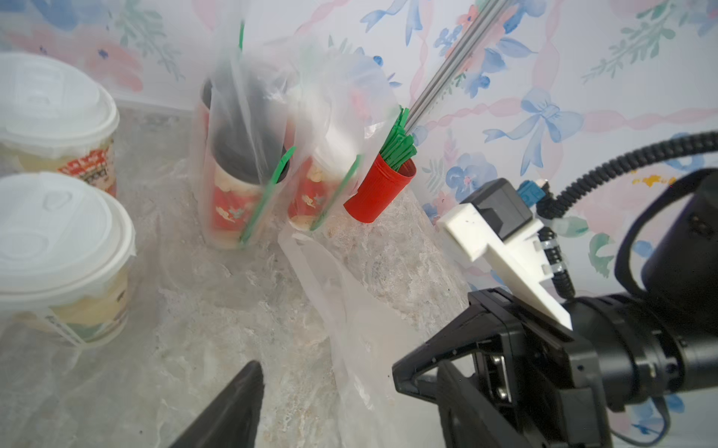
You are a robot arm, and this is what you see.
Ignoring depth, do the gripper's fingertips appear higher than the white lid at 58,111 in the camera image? no
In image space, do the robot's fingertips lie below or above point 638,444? above
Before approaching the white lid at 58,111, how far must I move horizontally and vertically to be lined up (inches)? 9.3 inches left, then 3.0 inches up
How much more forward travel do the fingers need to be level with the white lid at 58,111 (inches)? ~6.2 inches
